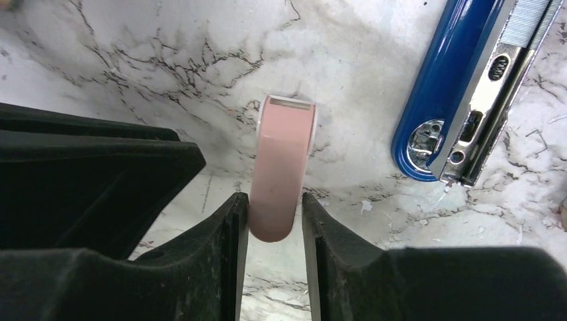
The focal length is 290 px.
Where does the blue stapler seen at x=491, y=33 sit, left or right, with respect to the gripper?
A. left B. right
B. right
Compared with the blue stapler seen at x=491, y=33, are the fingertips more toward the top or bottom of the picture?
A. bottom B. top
A. bottom
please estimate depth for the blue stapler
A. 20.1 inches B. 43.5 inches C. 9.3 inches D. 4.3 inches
D. 4.3 inches
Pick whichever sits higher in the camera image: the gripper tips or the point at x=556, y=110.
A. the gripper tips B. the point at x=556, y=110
B. the point at x=556, y=110
